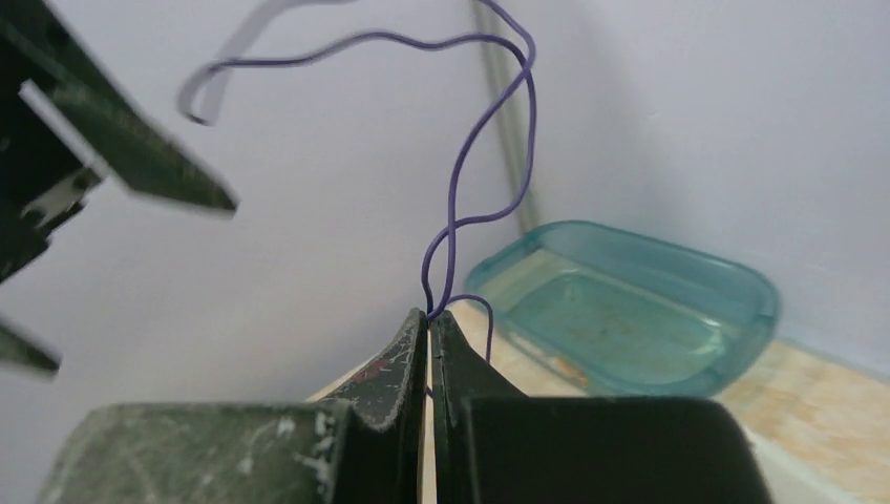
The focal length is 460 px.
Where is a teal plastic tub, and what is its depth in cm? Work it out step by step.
Position in the image: (643, 315)
Edges: (471, 273), (758, 355)
Size in the image = √((758 − 471)² + (355 − 273)²) = 298 px
Actual size ≈ 37.2 cm
Depth = focal length × actual size ÷ size in the image = 460 × 37.2 ÷ 298 = 57.4 cm
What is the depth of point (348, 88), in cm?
63.1
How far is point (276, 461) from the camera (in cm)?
3.0
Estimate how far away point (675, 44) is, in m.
0.507
